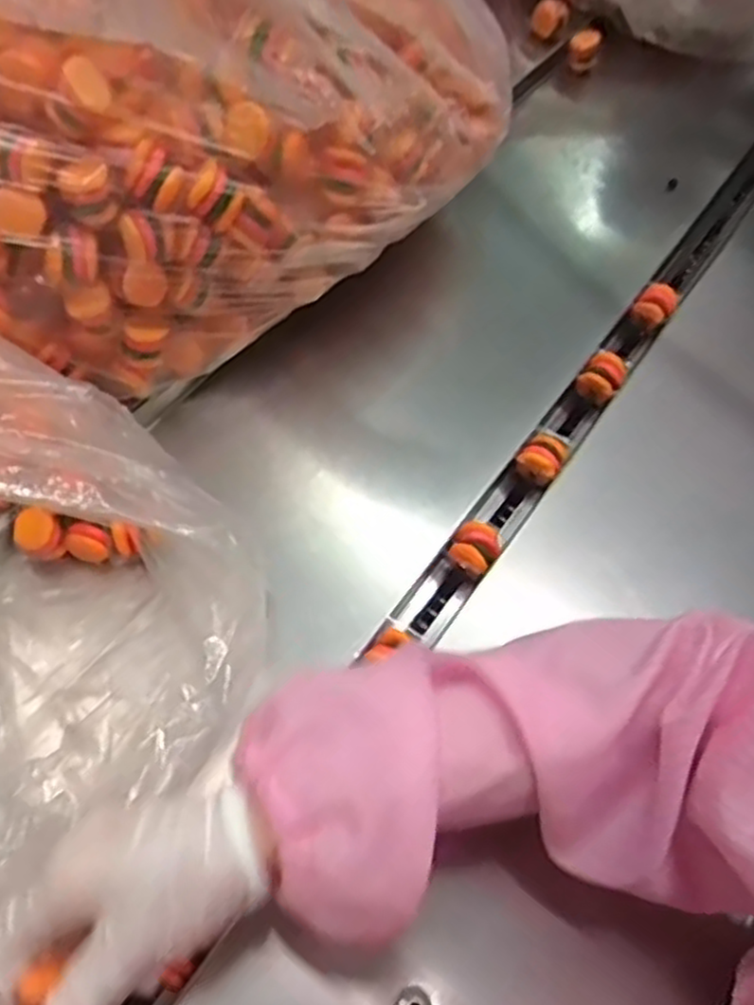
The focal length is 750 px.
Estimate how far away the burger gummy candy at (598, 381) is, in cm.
61.4
